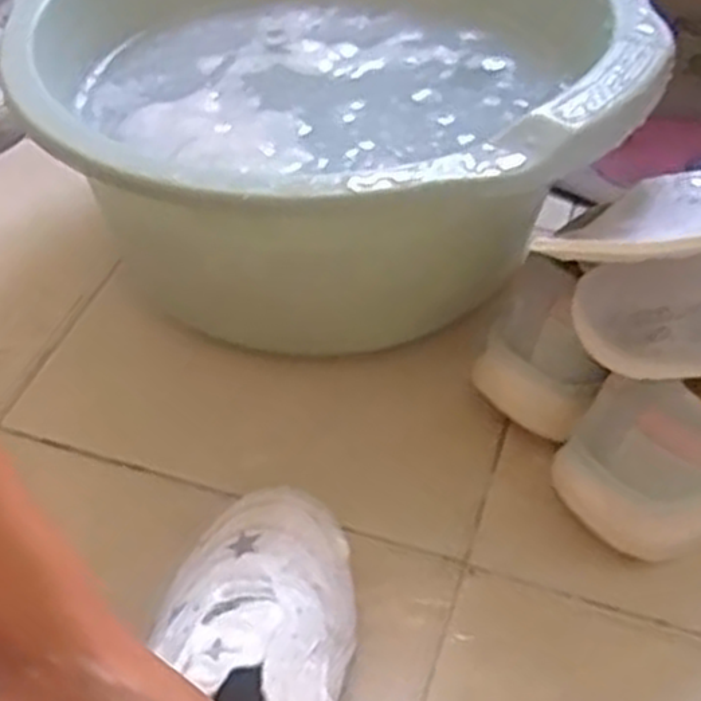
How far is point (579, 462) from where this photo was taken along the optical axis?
0.544 meters

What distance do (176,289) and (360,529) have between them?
201 millimetres

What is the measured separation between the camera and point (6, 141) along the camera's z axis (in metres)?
0.831

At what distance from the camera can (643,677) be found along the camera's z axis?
514 millimetres

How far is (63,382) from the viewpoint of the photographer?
0.661 meters

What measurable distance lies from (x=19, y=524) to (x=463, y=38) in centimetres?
53.1

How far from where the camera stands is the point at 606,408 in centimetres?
53.5

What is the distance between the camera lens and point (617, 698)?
506 millimetres

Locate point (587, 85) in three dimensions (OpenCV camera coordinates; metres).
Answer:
(0.122, -0.139, 0.548)

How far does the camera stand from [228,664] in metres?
0.434

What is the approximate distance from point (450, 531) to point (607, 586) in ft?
0.277

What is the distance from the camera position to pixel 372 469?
0.596m

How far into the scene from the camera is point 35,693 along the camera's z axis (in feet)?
1.103

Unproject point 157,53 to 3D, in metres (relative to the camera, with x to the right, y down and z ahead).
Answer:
(-0.143, -0.220, 0.735)

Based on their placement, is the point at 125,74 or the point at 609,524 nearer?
the point at 609,524

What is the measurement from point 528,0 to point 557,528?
38.3 centimetres

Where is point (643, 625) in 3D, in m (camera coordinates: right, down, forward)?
(0.146, 0.139, 0.531)

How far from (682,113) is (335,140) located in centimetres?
32.9

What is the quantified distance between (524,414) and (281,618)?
206 mm
